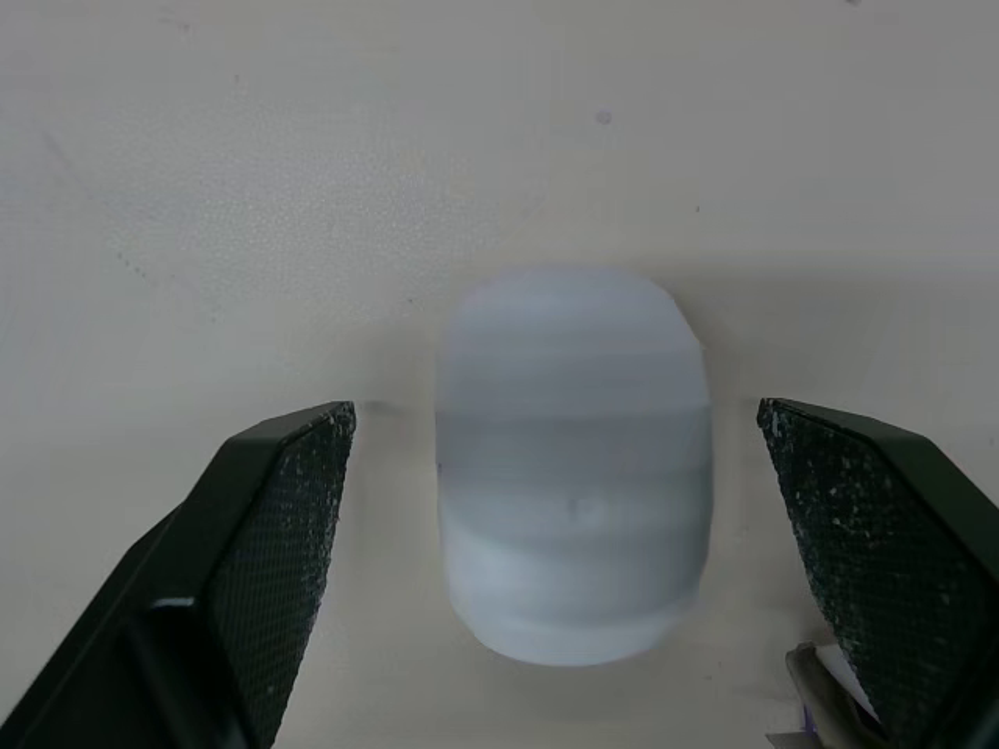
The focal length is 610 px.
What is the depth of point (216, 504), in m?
0.065
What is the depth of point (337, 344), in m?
0.122
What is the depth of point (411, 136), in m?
0.120
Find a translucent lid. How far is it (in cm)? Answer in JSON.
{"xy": [573, 532], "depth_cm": 8.6}
